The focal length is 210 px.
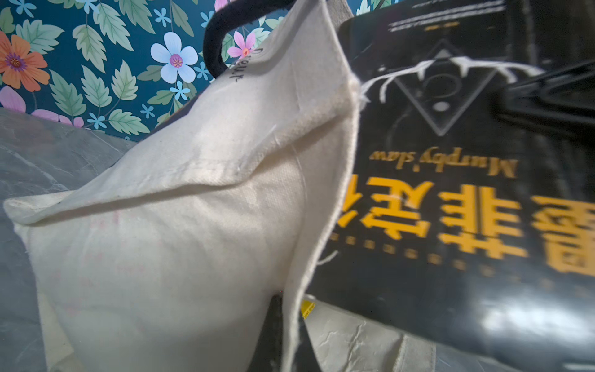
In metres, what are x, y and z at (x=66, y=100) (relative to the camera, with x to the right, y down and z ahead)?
(-0.436, -0.161, 0.408)

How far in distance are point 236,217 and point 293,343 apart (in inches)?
1.90

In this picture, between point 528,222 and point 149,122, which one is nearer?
point 528,222

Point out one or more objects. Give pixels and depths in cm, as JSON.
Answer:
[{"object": "book", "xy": [451, 209], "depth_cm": 7.2}]

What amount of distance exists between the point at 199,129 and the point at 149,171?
0.033 metres

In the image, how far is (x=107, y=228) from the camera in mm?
110

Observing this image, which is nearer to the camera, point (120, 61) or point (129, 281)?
point (129, 281)

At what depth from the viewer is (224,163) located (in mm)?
93

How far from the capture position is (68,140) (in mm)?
368

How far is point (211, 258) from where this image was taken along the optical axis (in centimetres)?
9.2

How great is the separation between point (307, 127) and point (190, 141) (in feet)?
0.230

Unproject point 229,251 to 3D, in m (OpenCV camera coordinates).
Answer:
(-0.025, 0.026, 0.090)

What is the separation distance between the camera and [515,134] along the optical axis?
0.065 m

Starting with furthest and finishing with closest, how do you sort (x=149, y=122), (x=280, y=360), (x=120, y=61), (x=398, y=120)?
(x=149, y=122)
(x=120, y=61)
(x=398, y=120)
(x=280, y=360)

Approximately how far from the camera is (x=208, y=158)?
98mm

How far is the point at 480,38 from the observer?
81 mm

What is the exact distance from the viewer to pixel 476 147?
0.247 ft

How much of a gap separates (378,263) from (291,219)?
35 mm
